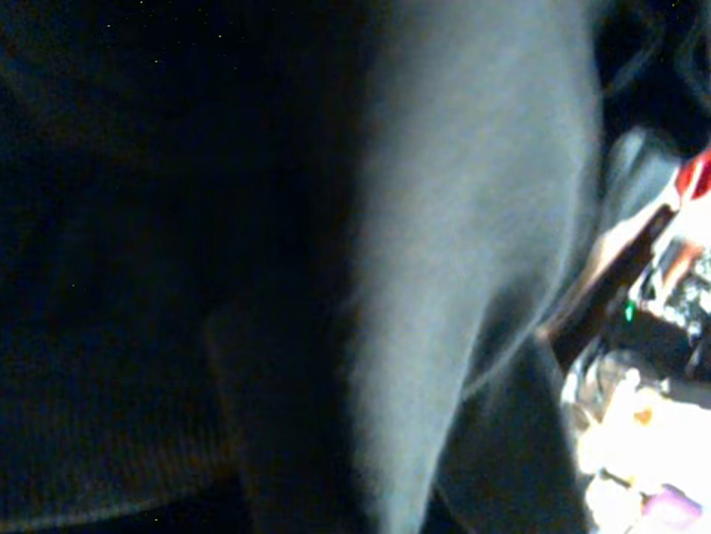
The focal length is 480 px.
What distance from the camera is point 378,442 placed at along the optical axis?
0.080 m

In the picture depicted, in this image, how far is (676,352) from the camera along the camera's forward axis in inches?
17.22

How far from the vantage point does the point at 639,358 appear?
45.5 centimetres

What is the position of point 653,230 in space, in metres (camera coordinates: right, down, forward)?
(0.341, -0.041, 0.545)

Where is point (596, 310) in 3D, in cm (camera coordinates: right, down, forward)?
(23.5, 4.3, 46.6)

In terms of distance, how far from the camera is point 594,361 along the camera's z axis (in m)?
0.463

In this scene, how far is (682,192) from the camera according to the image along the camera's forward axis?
1.890 ft

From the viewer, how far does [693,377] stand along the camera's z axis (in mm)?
421

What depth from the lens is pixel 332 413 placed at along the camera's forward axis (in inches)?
3.07

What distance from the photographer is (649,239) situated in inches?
20.92

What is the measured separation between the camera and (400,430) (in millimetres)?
83

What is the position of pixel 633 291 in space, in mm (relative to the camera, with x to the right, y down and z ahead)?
(284, 25, 487)
